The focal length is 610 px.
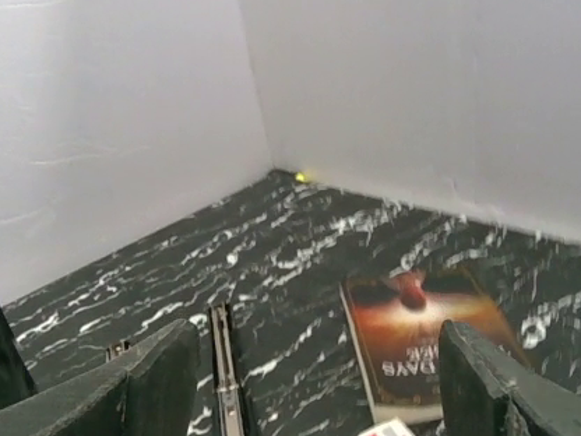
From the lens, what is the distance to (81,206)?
34.15 inches

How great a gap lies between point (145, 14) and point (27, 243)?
0.351 meters

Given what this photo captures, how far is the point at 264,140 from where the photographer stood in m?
1.062

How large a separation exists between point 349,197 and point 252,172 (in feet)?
0.725

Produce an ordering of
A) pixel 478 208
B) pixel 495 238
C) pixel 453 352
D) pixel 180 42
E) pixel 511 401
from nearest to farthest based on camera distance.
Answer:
pixel 511 401 < pixel 453 352 < pixel 495 238 < pixel 478 208 < pixel 180 42

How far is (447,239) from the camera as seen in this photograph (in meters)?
0.730

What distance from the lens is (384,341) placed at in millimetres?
541

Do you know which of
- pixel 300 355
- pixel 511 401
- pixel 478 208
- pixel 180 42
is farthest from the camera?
pixel 180 42

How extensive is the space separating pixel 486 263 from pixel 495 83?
215 millimetres

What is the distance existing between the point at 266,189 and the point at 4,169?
369 millimetres

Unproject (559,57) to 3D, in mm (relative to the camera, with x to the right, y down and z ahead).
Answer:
(291, -172, 640)

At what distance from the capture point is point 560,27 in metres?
0.627

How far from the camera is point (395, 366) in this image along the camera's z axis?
1.670 feet

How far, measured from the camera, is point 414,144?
0.831 m

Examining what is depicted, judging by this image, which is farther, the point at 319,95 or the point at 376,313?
the point at 319,95

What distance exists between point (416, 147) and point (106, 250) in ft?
1.493

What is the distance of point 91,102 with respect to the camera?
85.0 centimetres

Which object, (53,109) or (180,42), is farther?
(180,42)

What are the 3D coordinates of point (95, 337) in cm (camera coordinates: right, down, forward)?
(-21.0, 13.1, 67.2)

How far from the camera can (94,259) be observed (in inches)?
33.84

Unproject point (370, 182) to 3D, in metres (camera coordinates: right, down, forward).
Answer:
(0.123, -0.052, 0.911)

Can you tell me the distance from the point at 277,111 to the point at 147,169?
0.234 metres

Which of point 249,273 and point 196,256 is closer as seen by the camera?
point 249,273
